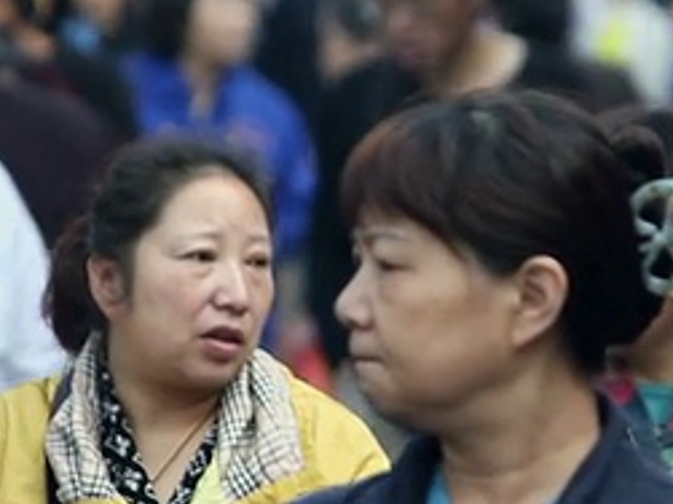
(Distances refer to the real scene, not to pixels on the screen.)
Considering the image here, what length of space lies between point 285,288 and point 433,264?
22.8 m

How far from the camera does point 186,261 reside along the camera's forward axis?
12.1 meters

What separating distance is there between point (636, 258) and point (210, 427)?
3.12 m

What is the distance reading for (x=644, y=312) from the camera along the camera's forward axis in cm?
877

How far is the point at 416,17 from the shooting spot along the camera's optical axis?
19.2m

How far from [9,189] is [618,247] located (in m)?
7.91

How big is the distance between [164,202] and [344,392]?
9.17 metres

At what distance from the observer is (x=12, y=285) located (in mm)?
16170

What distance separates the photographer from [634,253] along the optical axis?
8.77 metres

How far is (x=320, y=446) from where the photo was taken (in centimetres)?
1172

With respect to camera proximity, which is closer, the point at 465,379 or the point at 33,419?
the point at 465,379

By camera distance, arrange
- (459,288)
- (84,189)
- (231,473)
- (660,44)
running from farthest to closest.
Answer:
(660,44) → (84,189) → (231,473) → (459,288)

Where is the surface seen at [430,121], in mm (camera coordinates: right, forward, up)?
(105, 8552, 145)

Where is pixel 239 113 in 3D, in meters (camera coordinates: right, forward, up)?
(-0.33, 26.45, 0.48)

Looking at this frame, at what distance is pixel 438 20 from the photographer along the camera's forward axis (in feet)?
62.8

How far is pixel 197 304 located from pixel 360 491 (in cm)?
335

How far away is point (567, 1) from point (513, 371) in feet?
48.2

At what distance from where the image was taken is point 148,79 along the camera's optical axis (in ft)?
88.1

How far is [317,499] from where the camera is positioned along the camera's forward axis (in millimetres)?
8615

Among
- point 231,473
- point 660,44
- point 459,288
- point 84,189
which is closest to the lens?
point 459,288

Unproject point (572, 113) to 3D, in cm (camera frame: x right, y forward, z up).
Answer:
(27, 862, 16)

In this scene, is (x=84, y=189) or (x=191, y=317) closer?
(x=191, y=317)

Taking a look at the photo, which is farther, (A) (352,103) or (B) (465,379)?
(A) (352,103)
